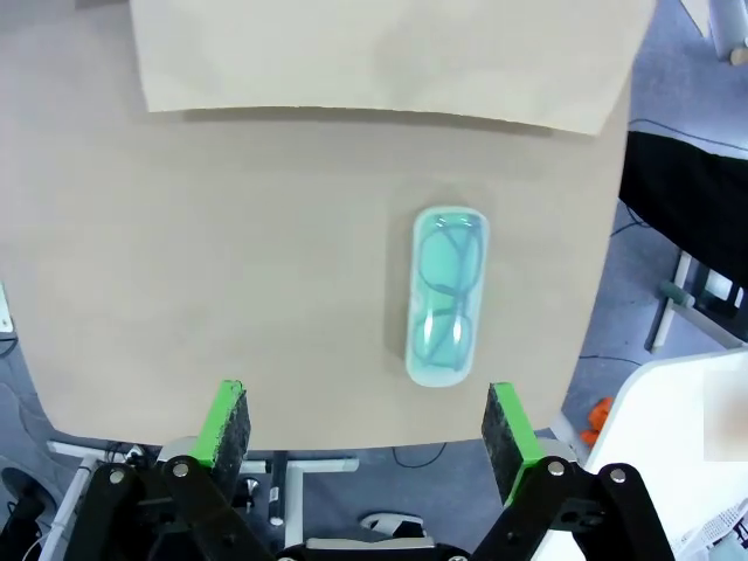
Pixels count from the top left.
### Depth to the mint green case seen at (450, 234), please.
32.5 centimetres

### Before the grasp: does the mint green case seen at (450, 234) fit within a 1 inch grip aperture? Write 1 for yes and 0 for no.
0

